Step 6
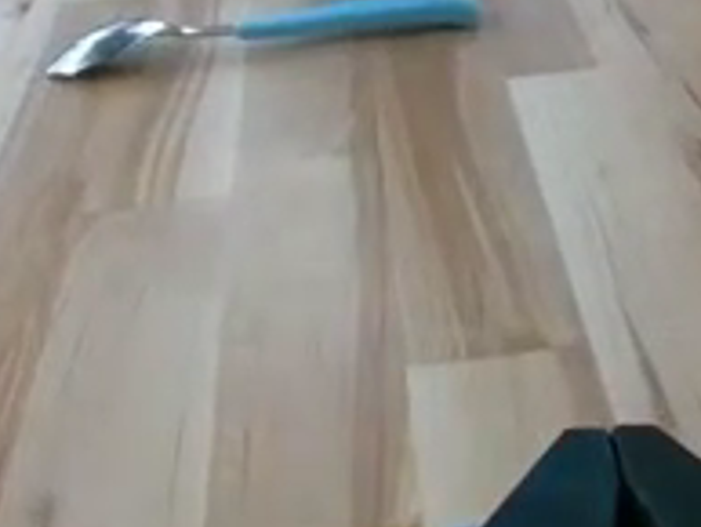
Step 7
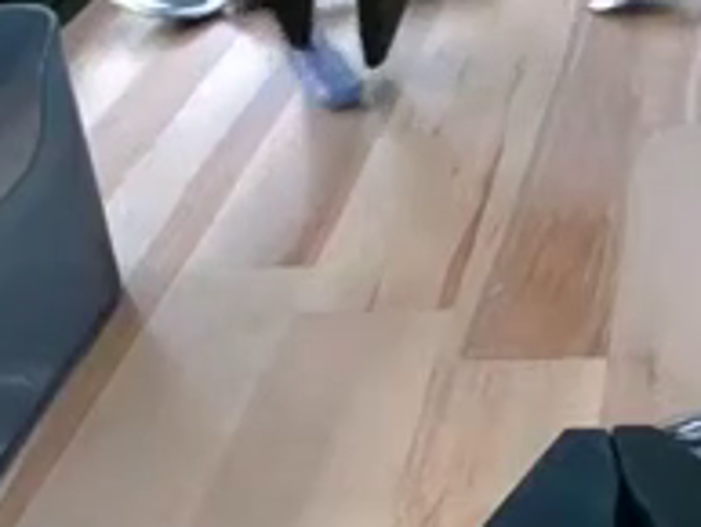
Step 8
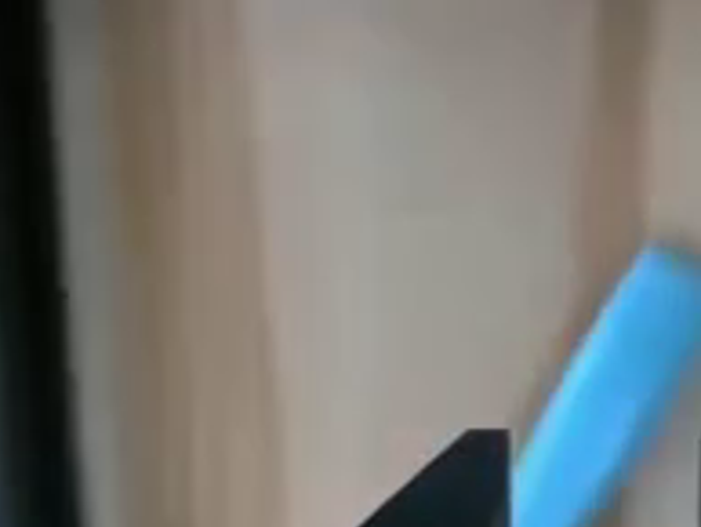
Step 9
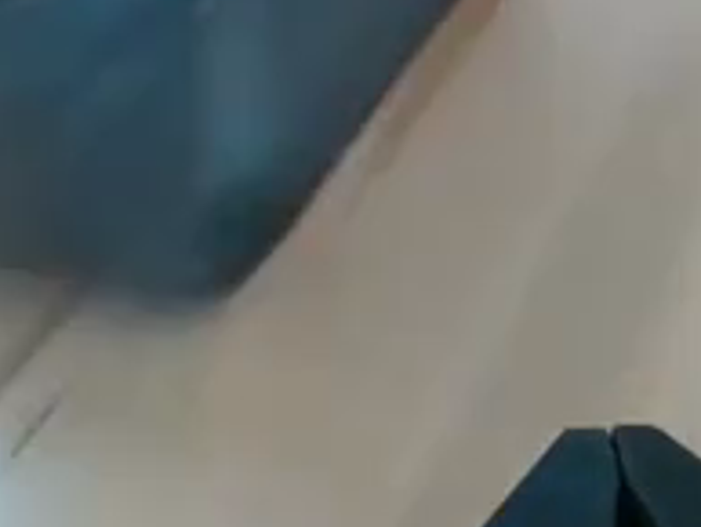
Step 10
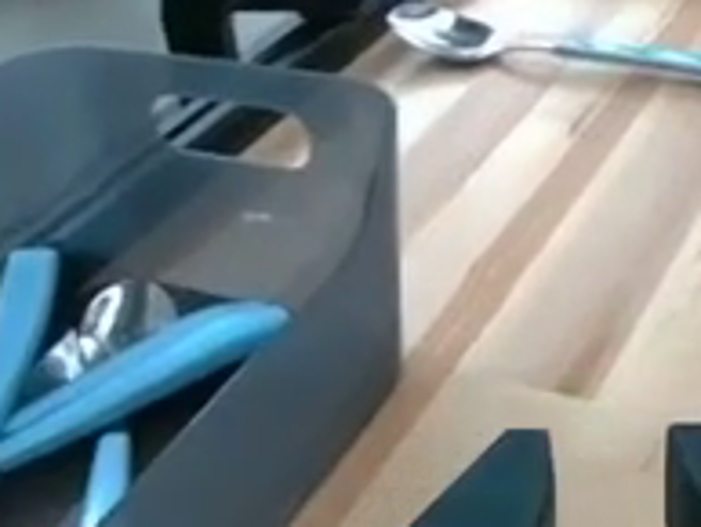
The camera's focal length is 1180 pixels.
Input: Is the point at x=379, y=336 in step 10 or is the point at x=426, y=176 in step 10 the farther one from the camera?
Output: the point at x=426, y=176 in step 10
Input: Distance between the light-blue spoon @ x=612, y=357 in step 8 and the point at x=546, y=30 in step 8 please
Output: about 48mm
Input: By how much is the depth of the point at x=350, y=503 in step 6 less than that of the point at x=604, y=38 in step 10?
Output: 281mm
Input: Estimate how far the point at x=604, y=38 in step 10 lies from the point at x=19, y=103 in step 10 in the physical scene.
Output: about 267mm
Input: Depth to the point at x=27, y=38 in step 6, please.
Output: about 468mm
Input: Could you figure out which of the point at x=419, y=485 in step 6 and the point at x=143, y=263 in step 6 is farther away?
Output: the point at x=143, y=263 in step 6
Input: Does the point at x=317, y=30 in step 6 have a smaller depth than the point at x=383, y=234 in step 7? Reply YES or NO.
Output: NO
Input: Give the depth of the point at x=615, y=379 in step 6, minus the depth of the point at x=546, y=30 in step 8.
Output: 97mm
